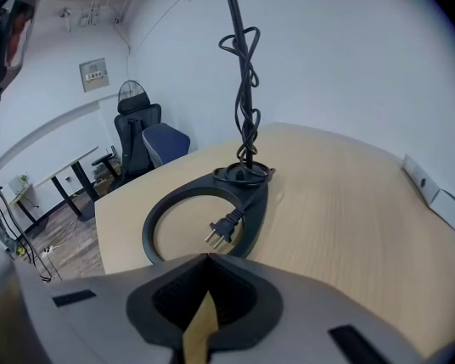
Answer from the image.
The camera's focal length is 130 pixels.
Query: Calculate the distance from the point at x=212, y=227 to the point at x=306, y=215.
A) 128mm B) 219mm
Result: A) 128mm
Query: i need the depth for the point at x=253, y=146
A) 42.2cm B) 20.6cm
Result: B) 20.6cm
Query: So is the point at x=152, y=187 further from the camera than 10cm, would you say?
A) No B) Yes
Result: B) Yes
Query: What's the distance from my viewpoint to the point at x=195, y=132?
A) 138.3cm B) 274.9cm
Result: A) 138.3cm
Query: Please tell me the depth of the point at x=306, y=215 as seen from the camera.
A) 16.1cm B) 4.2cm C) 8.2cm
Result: A) 16.1cm
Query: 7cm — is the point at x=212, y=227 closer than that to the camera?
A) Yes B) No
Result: B) No
